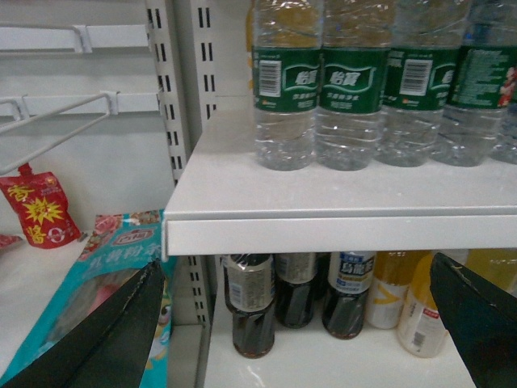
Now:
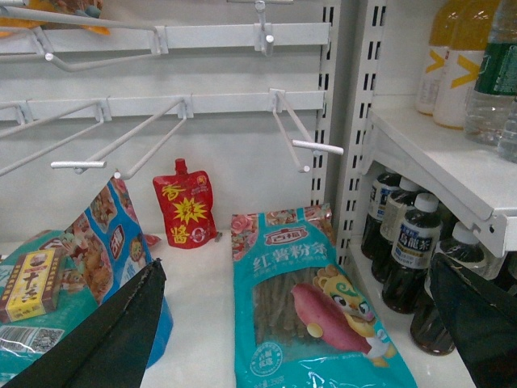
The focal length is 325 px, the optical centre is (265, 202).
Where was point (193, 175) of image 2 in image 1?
[40, 175]
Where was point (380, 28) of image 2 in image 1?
[208, 30]
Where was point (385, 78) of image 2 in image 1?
[224, 80]
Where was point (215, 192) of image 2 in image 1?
[75, 193]
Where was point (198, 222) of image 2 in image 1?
[54, 223]
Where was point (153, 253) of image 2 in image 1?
[11, 253]
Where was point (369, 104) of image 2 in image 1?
[214, 105]
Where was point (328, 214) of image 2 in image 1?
hidden
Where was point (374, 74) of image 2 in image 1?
[212, 76]
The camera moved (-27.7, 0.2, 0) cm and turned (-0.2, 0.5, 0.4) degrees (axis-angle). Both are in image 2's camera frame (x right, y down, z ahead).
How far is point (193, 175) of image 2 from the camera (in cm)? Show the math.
In image 1: (40, 175)
Lens distortion: small
Without the rotation = (40, 175) rotated by (0.2, -0.5, -0.4) degrees = (36, 175)
Shift in x = 36 − 193 = -157 px
Pixels from centre = 36 − 265 = -229 px
Depth = (focal length × move right − pixels from centre × move ahead) / shift = (325 × (-27.7) − (-229) × 0) / (-157) = (-9002.5 − 0) / (-157) = -9002.5 / (-157) = 57.3 cm
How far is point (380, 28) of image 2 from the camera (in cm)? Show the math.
In image 1: (208, 30)
Lens distortion: small
Without the rotation = (208, 30) rotated by (0.2, -0.5, -0.4) degrees = (204, 29)
Shift in x = 204 − 380 = -176 px
Pixels from centre = 204 − 265 = -61 px
Depth = (focal length × move right − pixels from centre × move ahead) / shift = (325 × (-27.7) − (-61) × 0) / (-176) = (-9002.5 − 0) / (-176) = -9002.5 / (-176) = 51.2 cm
